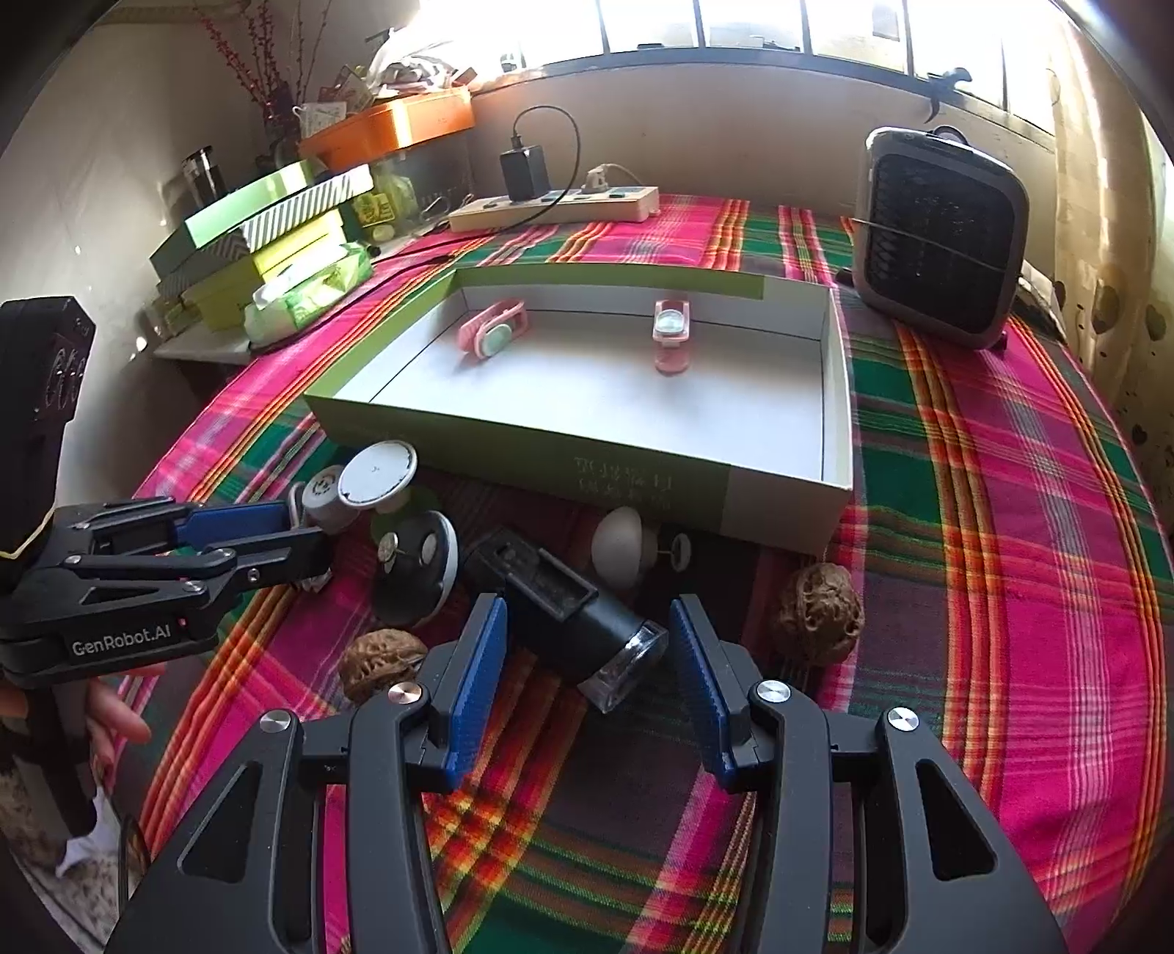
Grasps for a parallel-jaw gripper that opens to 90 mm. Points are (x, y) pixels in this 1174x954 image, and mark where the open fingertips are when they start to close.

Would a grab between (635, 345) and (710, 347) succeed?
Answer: Yes

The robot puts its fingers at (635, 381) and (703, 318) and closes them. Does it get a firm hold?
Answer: No

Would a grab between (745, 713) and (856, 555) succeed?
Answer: No

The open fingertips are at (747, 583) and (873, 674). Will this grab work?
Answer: Yes

